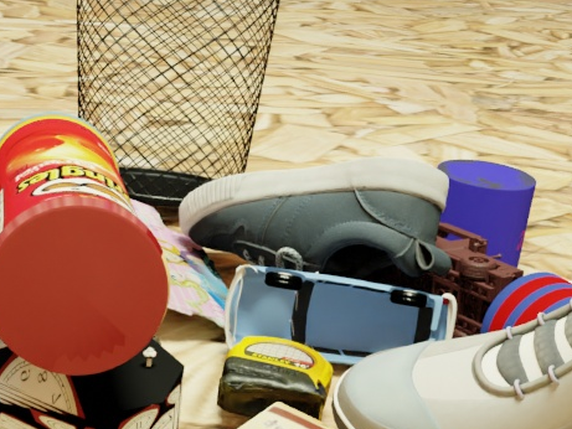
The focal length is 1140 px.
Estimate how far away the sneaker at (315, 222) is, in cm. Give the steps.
Opposite edges: (178, 224), (450, 258)
True span parallel to the image plane ~ 19.6 cm
Apparent span = sqrt((450 - 178)**2 + (258 - 224)**2) = 274 px
Distance = focal length * true span / apparent span = 1140 * 19.6 / 274 = 81.5 cm
